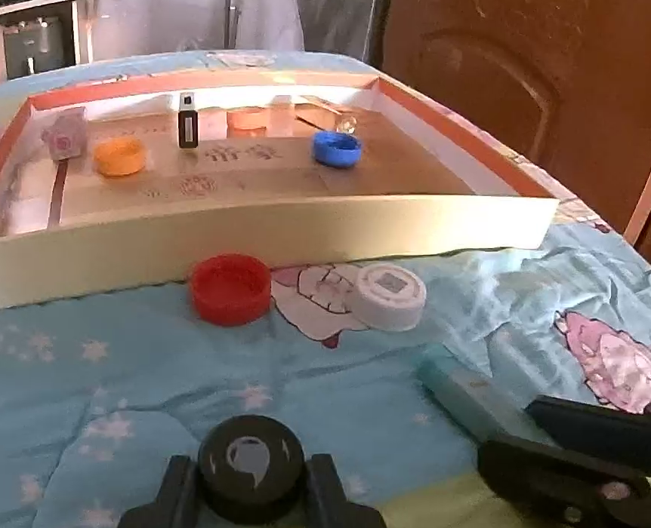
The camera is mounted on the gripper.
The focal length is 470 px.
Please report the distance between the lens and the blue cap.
27.3cm
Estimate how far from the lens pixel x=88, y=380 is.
13.5cm
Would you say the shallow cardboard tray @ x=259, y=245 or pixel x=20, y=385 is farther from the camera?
the shallow cardboard tray @ x=259, y=245
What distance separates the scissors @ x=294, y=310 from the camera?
I can't spot any scissors.
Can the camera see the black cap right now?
yep
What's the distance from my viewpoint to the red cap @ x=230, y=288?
17.4cm
